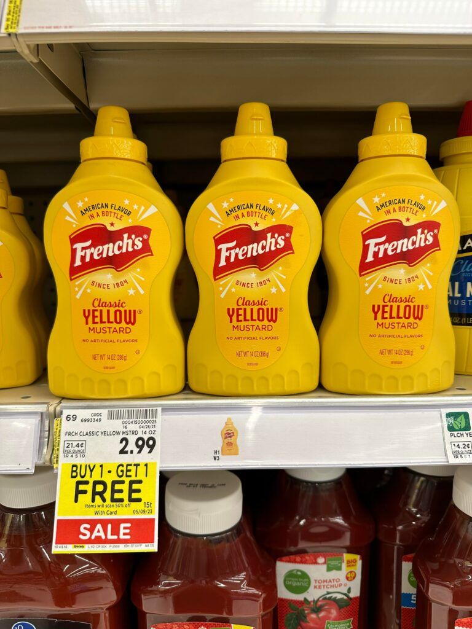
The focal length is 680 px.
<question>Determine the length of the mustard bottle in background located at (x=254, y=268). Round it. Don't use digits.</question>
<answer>nineteen centimetres</answer>
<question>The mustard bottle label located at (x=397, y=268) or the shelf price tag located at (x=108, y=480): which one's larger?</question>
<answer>the mustard bottle label</answer>
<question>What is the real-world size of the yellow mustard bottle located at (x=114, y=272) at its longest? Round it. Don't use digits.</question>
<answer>nineteen centimetres</answer>
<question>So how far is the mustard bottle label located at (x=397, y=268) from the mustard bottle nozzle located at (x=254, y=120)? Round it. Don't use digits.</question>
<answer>fourteen centimetres</answer>
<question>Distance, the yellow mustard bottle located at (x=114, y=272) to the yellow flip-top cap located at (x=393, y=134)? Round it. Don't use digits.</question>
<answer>twenty centimetres</answer>
